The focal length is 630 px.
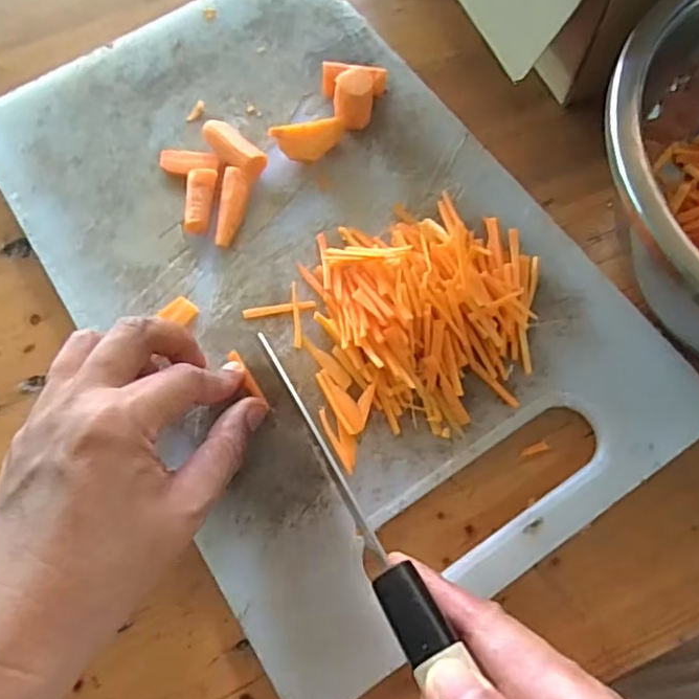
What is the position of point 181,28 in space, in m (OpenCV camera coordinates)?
(-0.111, -0.213, 0.415)

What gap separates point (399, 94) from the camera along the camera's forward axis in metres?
0.391

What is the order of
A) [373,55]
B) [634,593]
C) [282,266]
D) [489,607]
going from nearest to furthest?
1. [489,607]
2. [634,593]
3. [282,266]
4. [373,55]

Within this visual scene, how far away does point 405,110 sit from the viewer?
1.268ft

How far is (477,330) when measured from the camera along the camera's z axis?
32.3 cm

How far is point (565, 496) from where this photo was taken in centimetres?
29.7

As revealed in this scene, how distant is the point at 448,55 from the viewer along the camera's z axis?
41.8 cm

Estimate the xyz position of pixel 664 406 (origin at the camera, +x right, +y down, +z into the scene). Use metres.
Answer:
(0.155, 0.028, 0.312)

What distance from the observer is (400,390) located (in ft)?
1.041

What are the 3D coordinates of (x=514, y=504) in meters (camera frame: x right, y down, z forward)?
(0.080, 0.075, 0.306)

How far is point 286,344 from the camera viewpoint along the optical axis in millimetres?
331

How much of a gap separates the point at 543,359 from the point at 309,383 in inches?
4.78

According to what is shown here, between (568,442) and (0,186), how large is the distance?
35.2 cm

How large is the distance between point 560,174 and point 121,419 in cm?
28.7

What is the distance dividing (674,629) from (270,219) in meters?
0.288

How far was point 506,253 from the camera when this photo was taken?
341mm

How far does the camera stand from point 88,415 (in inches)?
9.67

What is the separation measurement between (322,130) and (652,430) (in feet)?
0.783

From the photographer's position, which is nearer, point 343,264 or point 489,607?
point 489,607

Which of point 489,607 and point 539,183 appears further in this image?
point 539,183

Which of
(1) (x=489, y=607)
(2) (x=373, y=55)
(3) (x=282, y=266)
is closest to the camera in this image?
(1) (x=489, y=607)

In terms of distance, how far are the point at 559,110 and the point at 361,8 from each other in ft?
0.507

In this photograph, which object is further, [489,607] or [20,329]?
[20,329]
